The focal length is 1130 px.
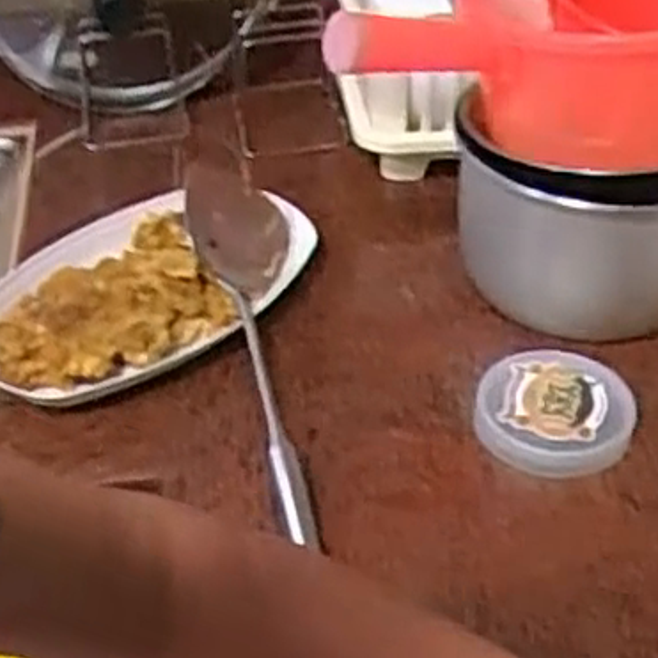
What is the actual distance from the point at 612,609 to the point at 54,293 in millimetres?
450

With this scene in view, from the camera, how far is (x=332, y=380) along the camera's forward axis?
0.828 meters

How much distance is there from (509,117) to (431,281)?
171 millimetres

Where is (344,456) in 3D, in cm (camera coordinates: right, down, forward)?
(1.1, 8.7, 77.2)

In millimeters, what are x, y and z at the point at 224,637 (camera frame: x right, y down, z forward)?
(-35, 103, 372)

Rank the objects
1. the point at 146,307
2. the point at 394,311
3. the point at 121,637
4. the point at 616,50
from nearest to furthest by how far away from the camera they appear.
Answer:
the point at 121,637 < the point at 616,50 < the point at 146,307 < the point at 394,311

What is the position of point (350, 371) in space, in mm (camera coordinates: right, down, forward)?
(15, 32, 836)

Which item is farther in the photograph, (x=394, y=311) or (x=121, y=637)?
(x=394, y=311)

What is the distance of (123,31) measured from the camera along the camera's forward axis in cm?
104.3

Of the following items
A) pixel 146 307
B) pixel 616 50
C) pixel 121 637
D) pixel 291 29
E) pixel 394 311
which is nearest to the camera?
pixel 121 637

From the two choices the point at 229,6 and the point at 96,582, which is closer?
the point at 96,582

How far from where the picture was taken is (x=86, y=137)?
1.036 meters

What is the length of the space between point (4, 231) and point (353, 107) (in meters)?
0.331

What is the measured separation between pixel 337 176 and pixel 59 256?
0.861 ft

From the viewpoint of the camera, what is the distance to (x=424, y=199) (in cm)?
98.6

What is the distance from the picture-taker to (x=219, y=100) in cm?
105.4

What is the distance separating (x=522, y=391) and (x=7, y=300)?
382 mm

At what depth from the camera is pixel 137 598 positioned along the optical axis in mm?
376

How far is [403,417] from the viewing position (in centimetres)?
80.3

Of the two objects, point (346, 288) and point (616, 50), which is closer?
point (616, 50)

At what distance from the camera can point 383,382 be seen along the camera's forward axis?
0.836 metres

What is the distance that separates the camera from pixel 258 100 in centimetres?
106.4

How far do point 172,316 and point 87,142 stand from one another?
29.7 centimetres
